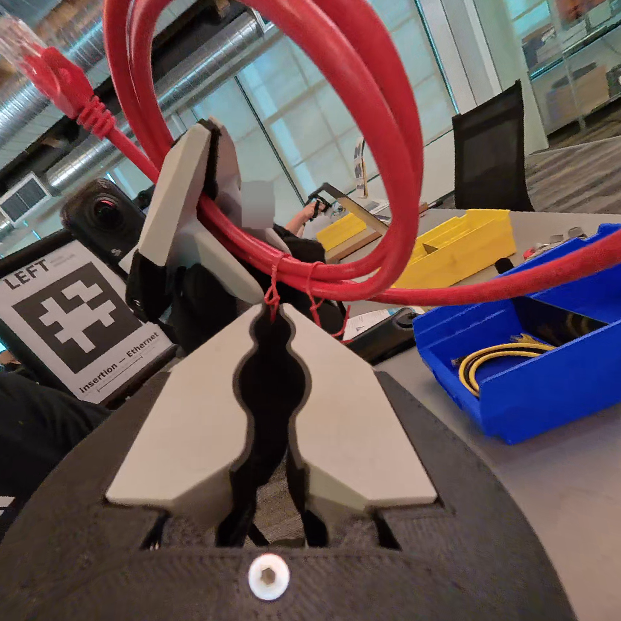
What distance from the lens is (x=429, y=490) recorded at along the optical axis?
0.215 feet

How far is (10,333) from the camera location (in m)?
0.51

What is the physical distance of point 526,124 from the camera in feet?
15.66

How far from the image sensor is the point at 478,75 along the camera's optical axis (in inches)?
184.11

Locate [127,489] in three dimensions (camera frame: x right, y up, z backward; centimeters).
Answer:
(-3.5, -3.4, -5.8)

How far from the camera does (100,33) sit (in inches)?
100.81

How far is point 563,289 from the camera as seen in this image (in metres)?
0.55

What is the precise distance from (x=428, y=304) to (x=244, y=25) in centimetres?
482.3

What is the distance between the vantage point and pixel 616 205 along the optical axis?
242.2 centimetres

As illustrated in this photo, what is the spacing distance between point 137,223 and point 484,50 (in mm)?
5493

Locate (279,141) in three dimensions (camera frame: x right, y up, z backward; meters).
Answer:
(-0.491, 2.302, -4.994)

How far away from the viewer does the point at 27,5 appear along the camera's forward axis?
2.06 m

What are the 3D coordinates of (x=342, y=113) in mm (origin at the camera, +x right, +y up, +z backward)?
(361, 2590, -4957)

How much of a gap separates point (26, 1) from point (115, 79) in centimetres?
308.0

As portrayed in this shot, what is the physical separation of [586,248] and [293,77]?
5584 millimetres

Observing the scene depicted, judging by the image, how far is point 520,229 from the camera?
0.99 metres
